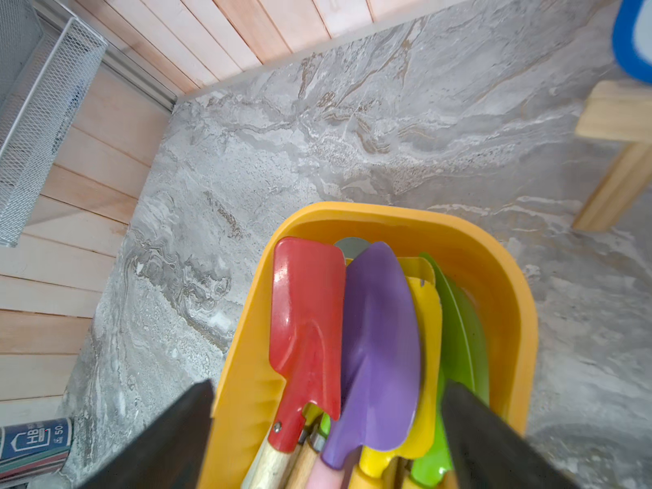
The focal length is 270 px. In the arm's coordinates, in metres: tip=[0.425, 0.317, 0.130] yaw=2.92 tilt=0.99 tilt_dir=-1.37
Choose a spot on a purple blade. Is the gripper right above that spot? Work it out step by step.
Purple blade: pixel (368, 375)
Where the gripper would land: (378, 389)
Gap right in the image ≈ -0.004 m
Gap up in the image ≈ 0.005 m
Image right, in the arm's axes = (cos(yaw), sin(yaw)) = (cos(2.92), sin(2.92)) = (-0.976, 0.220)
Image up, in the arm's axes = (-sin(yaw), cos(yaw)) = (-0.220, -0.976)
Move = gap right × image right + gap up × image up = -0.004 × (-0.976, 0.220) + 0.005 × (-0.220, -0.976) = (0.003, -0.006) m
New position = tip + move = (0.425, 0.317) + (0.003, -0.006) = (0.428, 0.311) m
Length of the move = √(0.003² + (-0.006)²) = 0.007 m
Lined up (within 0.02 m)? 0.007 < 0.02, so yes
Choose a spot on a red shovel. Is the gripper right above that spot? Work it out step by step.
Red shovel: pixel (308, 286)
Where the gripper would land: (378, 389)
Gap right in the image ≈ -0.026 m
Gap up in the image ≈ 0.044 m
Image right, in the arm's axes = (cos(yaw), sin(yaw)) = (cos(2.92), sin(2.92)) = (-0.976, 0.220)
Image up, in the arm's axes = (-sin(yaw), cos(yaw)) = (-0.220, -0.976)
Move = gap right × image right + gap up × image up = -0.026 × (-0.976, 0.220) + 0.044 × (-0.220, -0.976) = (0.016, -0.049) m
New position = tip + move = (0.425, 0.317) + (0.016, -0.049) = (0.441, 0.268) m
Length of the move = √(0.016² + (-0.049)²) = 0.052 m
Lined up (within 0.02 m)? 0.052 ≥ 0.02, so no
